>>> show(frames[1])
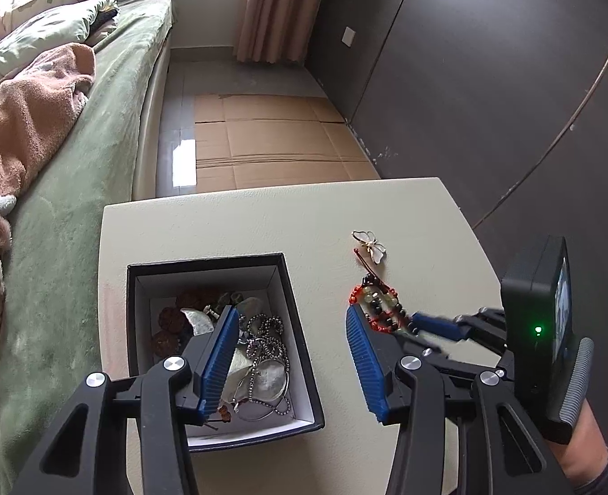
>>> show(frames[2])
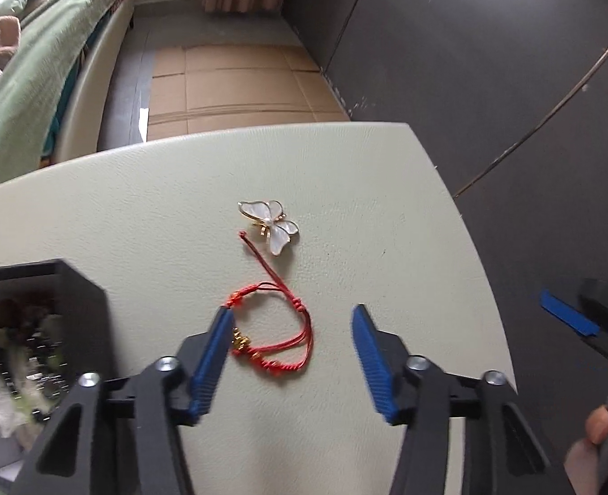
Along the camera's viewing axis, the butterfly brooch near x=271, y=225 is 17.4 centimeters out.
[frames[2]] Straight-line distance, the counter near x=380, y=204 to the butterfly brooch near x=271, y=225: 9.3 centimeters.
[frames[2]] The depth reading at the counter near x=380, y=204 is 21.3 centimeters.
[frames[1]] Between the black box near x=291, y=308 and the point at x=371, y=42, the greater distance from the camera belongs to the point at x=371, y=42.
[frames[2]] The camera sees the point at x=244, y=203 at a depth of 17.2 centimeters.
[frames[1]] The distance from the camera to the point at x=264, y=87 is 122.5 centimeters.
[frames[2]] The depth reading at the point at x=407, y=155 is 24.5 centimeters.
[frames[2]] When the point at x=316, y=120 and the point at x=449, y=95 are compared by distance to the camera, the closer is the point at x=449, y=95.
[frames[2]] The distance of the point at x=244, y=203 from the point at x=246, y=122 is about 72.3 centimeters.
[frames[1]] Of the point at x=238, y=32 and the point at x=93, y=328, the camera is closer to the point at x=93, y=328.
